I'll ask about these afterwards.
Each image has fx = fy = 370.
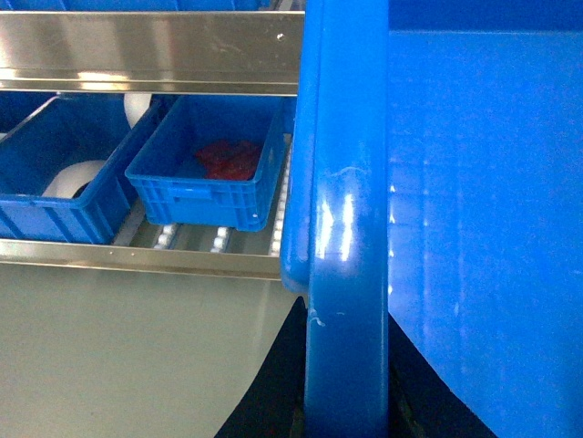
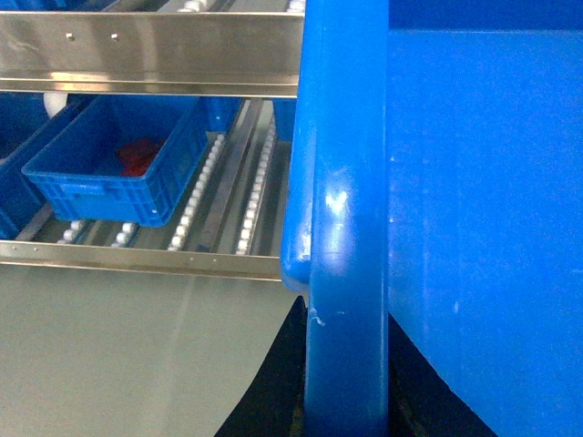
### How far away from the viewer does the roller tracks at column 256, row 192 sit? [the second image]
104.0 cm

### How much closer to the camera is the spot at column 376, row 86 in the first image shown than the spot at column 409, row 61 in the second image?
17.4 cm

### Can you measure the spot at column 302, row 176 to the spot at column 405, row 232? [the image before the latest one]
15.8 cm

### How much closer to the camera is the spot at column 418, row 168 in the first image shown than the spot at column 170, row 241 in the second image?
68.0 cm

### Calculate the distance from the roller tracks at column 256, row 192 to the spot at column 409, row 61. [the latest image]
81.5 cm

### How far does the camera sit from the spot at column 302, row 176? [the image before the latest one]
8.2 cm

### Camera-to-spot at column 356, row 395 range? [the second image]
6.4 cm

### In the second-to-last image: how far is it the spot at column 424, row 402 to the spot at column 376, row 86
6.1 cm

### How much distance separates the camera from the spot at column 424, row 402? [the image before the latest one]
6.3 cm

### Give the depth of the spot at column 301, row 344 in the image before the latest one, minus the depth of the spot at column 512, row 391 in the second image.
-13.5 cm

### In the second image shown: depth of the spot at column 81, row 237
97.3 cm

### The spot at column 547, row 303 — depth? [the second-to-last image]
22.2 cm

